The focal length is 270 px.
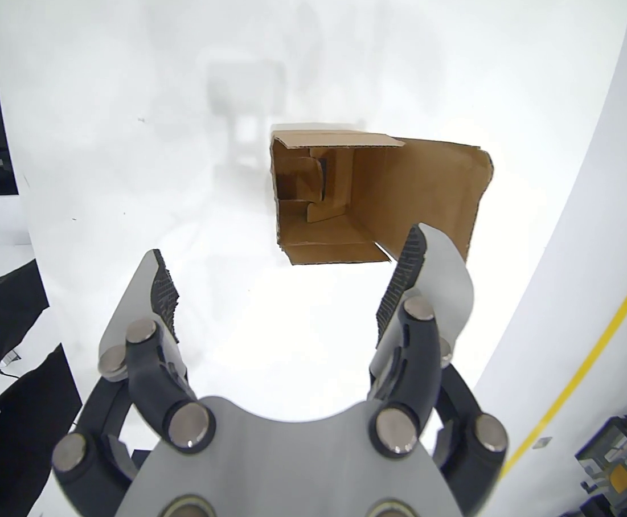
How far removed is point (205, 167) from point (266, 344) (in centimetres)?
23.0

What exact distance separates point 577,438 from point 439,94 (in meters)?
2.817

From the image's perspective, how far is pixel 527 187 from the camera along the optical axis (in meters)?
0.299

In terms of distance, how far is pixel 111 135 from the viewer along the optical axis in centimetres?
23.0

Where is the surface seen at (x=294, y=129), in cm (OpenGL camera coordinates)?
(-2.0, 12.1, -24.9)

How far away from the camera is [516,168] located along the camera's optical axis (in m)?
0.289

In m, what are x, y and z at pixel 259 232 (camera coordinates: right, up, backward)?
(-0.061, 0.027, -0.291)

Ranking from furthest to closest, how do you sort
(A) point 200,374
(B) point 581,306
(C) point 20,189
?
(B) point 581,306
(A) point 200,374
(C) point 20,189

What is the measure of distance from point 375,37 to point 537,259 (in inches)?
12.60

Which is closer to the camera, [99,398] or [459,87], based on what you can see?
[99,398]

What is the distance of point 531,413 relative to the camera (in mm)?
1660

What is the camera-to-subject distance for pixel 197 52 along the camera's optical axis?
0.211 m

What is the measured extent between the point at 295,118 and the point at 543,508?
396.9 cm

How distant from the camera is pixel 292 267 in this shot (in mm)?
315

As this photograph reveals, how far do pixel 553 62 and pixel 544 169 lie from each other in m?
0.105

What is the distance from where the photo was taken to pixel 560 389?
1.586m

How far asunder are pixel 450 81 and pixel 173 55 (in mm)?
250

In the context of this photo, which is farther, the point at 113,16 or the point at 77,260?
the point at 77,260

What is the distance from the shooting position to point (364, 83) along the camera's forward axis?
239 mm

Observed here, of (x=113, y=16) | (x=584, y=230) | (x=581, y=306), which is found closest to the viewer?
(x=113, y=16)

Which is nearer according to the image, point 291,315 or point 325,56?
point 325,56

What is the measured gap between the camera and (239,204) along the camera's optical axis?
0.902 feet

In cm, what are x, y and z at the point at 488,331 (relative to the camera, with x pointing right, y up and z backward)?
(24.1, -10.3, -38.9)
